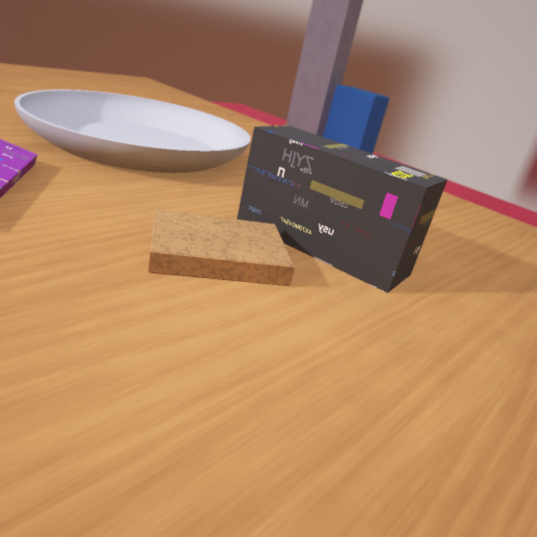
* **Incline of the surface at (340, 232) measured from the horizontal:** 90°
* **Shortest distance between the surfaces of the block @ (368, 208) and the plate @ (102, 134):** 7 centimeters
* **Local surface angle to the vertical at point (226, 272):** 0°
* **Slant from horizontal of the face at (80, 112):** 37°
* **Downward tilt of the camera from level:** 26°
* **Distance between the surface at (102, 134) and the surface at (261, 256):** 29 centimeters
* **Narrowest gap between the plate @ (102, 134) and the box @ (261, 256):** 9 centimeters
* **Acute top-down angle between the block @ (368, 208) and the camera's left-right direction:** 36°
